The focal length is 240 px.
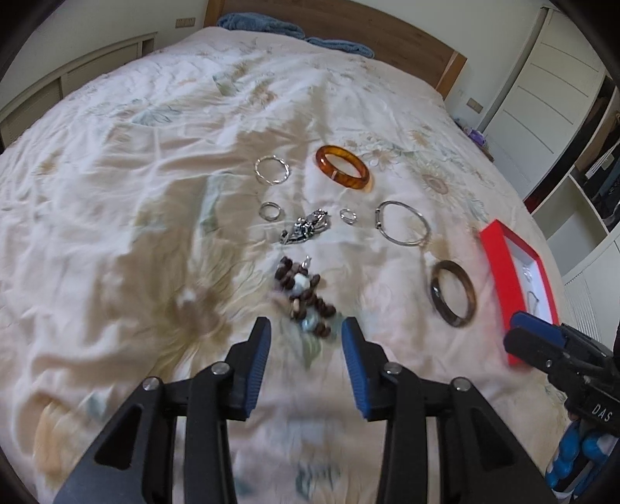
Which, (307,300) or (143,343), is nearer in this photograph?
(143,343)

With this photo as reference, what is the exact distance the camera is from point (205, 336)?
0.476 ft

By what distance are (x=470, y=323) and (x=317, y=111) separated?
39.5 centimetres

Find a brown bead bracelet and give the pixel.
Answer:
(304,296)

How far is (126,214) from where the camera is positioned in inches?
5.76

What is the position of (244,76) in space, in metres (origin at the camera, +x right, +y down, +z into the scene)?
(-0.152, -0.450, 0.436)

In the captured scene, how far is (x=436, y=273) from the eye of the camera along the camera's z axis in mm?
228

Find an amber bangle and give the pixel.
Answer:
[342,172]

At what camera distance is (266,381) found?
5.30 inches

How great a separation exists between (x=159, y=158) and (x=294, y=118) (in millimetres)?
189

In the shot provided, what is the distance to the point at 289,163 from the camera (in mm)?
263

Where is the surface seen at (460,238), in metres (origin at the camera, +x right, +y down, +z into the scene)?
(0.215, -0.032, 0.282)

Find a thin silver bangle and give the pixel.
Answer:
(403, 227)

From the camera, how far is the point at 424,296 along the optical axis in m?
0.21

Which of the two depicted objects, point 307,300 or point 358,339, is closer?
point 358,339

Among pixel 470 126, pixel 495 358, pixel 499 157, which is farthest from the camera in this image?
pixel 470 126

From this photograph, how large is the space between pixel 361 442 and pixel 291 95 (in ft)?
1.57

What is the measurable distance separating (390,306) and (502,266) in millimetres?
197

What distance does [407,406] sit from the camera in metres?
0.06

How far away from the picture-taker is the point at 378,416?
63 millimetres
